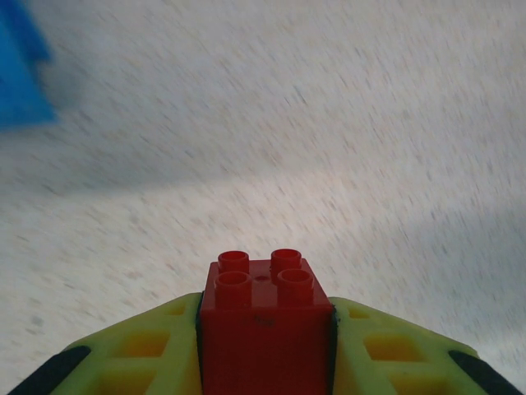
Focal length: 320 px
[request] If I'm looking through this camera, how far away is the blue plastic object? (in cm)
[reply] 20.7
